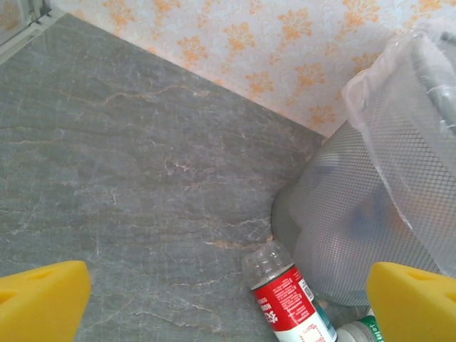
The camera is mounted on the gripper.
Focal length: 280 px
Prompt: If the goal is to get the bin at (385, 214) nearer the photo's vertical midline, should I tap its left or right side?
Response: Right.

Prompt: If this photo were flipped left to right, which half would the part of the bin at (385, 214) appear in, right or left?
Response: Left.

